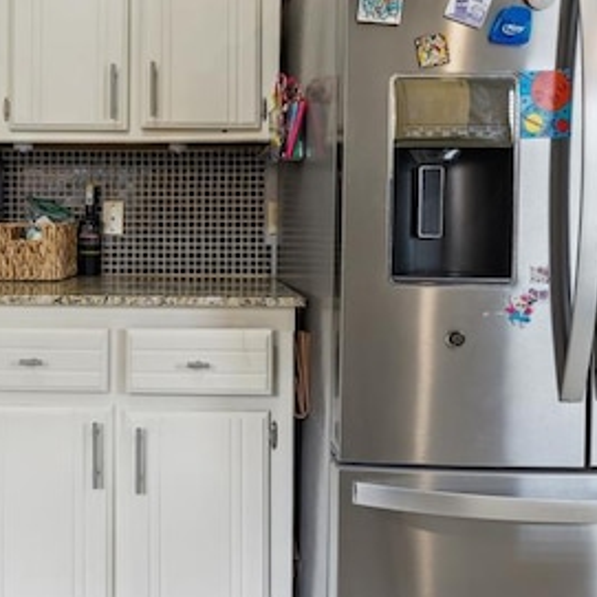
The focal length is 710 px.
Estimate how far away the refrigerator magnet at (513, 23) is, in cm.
135.4
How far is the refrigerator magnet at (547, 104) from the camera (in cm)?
135.2
